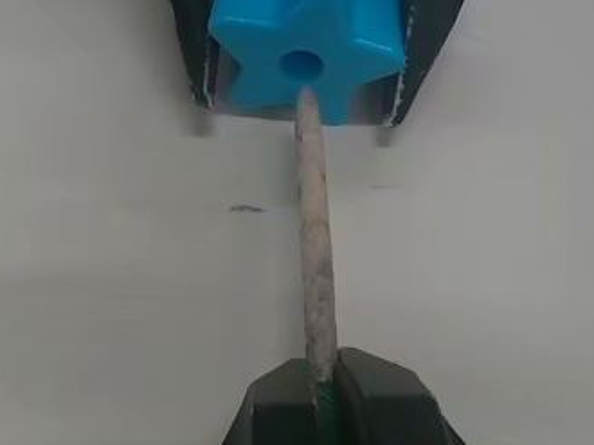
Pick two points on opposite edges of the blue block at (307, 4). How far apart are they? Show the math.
Physical size ~ 3.1 cm
Edge pixels: (214, 9), (399, 0)
Size in the image = sqrt((399 - 214)**2 + (9 - 0)**2) = 185 px
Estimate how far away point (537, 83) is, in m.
0.136
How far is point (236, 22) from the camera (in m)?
0.111
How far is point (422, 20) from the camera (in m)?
0.115
